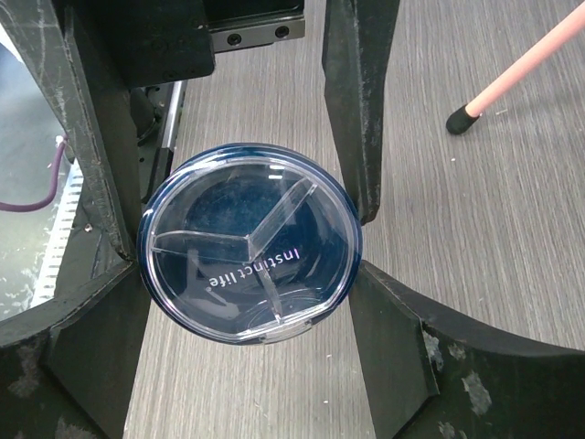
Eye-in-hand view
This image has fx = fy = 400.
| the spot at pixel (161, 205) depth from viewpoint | 4.7 in |
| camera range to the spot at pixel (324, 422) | 12.0 in |
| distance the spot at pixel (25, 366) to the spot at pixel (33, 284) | 15.9 in |
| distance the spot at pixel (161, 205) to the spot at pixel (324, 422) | 10.0 in |
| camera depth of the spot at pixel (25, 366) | 2.6 in |
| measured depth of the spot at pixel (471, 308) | 12.7 in |
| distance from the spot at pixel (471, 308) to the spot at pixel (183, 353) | 9.6 in |
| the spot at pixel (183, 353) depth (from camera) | 13.5 in |
